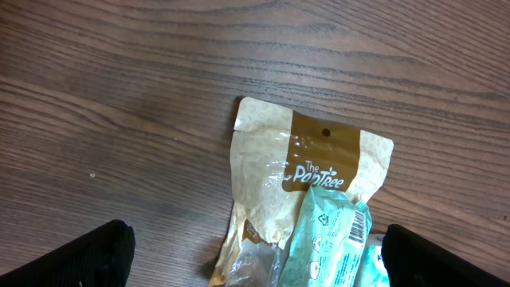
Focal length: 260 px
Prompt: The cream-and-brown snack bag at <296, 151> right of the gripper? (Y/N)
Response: Y

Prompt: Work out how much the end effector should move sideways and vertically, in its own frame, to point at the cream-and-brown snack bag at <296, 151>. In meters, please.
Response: right by 0.032 m; down by 0.021 m

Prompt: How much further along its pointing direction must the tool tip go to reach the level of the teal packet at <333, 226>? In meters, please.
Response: 0.082 m

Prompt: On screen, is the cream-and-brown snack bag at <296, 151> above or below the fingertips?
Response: above

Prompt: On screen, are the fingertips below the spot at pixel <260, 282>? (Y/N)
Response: N

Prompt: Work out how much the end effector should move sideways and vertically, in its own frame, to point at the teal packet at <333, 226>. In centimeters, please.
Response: right by 6.1 cm; down by 7.3 cm

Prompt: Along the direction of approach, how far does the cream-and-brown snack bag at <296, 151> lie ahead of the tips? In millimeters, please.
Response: 107 mm

